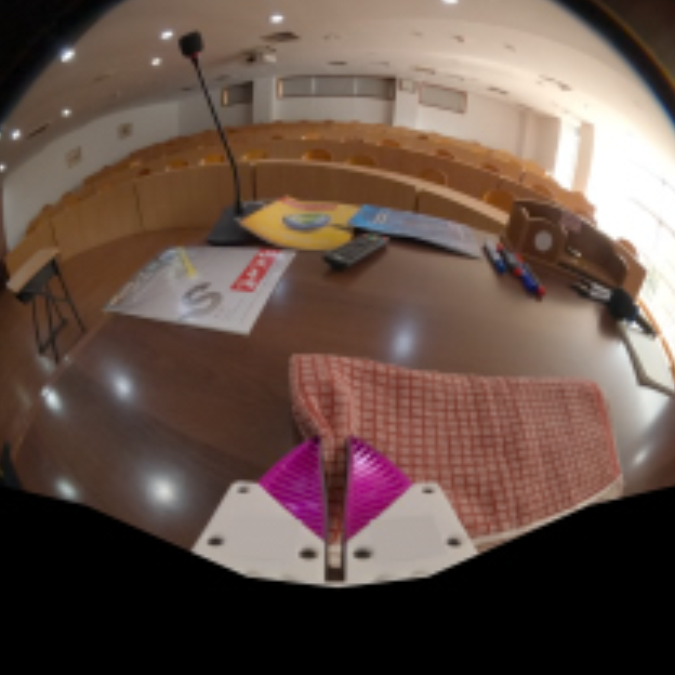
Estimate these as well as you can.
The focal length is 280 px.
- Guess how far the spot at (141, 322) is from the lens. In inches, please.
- It's roughly 13 inches from the lens.
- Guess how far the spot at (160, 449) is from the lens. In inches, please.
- It's roughly 8 inches from the lens.
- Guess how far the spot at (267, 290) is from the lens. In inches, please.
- It's roughly 15 inches from the lens.
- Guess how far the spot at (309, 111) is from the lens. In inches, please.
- It's roughly 208 inches from the lens.
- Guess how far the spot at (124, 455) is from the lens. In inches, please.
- It's roughly 7 inches from the lens.
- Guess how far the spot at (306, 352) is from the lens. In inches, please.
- It's roughly 12 inches from the lens.
